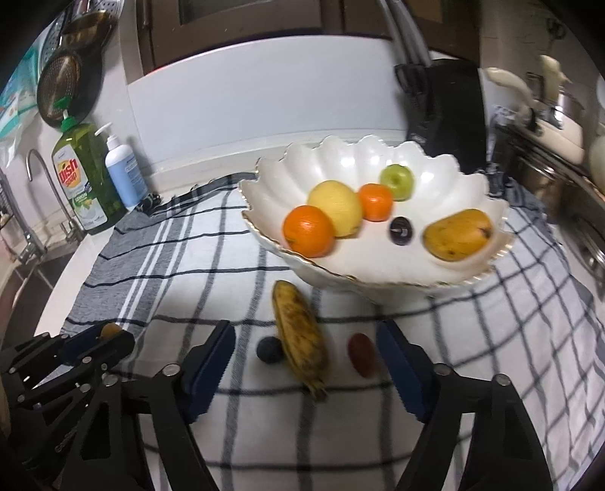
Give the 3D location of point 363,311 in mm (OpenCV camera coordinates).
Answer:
(48, 43, 188)

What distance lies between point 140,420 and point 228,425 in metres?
0.083

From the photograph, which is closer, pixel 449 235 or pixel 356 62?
pixel 449 235

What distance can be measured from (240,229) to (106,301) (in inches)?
7.94

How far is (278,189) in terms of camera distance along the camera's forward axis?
0.894ft

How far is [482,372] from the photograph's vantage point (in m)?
0.131

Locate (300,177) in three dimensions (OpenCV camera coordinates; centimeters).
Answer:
(-0.8, -11.0, 29.9)

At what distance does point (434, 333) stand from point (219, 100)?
0.446m

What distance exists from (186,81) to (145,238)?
0.278m

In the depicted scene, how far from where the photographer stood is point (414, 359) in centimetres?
7.4

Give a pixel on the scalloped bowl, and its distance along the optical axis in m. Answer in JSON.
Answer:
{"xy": [378, 272], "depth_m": 0.208}

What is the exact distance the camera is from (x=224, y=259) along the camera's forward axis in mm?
244

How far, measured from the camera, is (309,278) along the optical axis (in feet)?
0.529

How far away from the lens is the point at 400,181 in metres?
0.262

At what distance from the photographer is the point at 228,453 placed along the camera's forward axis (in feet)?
0.363

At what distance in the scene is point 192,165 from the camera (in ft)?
1.238

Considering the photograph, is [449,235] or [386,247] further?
[386,247]

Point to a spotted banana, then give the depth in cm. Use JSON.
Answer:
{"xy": [301, 336], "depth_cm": 15.0}

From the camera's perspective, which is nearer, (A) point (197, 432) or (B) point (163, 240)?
(A) point (197, 432)
